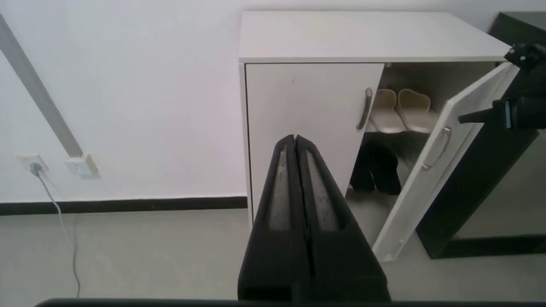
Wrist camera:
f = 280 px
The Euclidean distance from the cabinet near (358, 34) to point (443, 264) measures 103 cm.
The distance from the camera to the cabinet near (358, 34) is 59 cm.
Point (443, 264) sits 114 cm from the camera.
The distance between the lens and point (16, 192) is 115 cm.
